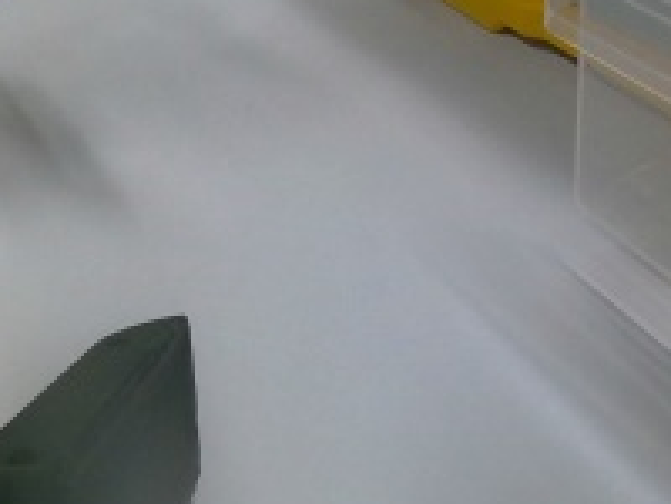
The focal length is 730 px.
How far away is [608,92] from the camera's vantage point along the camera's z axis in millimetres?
183

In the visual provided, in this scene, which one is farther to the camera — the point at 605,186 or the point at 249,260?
the point at 249,260

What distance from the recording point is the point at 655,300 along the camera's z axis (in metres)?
0.223

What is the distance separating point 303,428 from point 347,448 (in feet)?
0.050

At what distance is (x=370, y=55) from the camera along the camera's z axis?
13.94 inches

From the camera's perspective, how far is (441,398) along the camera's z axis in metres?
0.213

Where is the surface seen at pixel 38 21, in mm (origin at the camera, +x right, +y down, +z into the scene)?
(-166, -129, 439)

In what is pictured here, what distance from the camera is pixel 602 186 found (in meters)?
0.207

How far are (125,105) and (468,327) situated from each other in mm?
212

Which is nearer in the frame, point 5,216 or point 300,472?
point 300,472

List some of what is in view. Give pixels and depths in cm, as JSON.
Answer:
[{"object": "white table", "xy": [246, 246], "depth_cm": 27.6}]

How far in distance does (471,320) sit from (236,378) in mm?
77

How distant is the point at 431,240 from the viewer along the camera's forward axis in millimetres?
261

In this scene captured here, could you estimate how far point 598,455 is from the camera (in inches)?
7.49

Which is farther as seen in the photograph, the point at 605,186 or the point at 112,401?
the point at 605,186

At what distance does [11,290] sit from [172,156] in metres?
0.086

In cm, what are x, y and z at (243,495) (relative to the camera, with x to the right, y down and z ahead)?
(-2.6, 6.9, 20.3)

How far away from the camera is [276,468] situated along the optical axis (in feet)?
0.681
